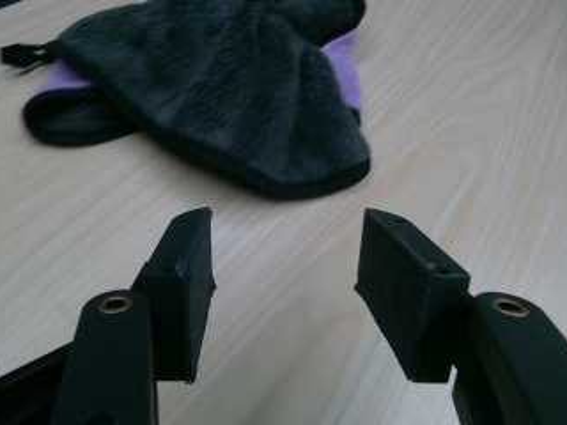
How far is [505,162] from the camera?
0.759 feet

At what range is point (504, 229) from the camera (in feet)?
0.66

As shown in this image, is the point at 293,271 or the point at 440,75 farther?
the point at 440,75

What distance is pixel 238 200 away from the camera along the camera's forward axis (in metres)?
0.20

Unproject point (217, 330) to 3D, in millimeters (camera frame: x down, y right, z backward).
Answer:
(49, -28, -157)

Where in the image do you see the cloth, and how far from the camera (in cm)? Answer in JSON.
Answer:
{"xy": [233, 107], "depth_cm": 20.1}

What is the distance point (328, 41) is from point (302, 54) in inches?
2.61

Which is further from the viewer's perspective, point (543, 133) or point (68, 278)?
point (543, 133)

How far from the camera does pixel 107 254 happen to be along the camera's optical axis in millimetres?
174

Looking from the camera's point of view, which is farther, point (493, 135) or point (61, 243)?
point (493, 135)

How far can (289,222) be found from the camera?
19.3 cm

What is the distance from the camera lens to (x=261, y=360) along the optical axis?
15.1cm

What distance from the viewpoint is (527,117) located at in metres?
0.26

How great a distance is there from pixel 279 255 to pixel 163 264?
110 millimetres

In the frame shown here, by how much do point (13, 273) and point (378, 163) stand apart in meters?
0.19

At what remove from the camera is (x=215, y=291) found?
6.58 inches

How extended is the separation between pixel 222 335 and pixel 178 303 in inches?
3.57

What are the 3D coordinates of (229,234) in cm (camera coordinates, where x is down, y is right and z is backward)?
(1.1, -2.6, -18.5)
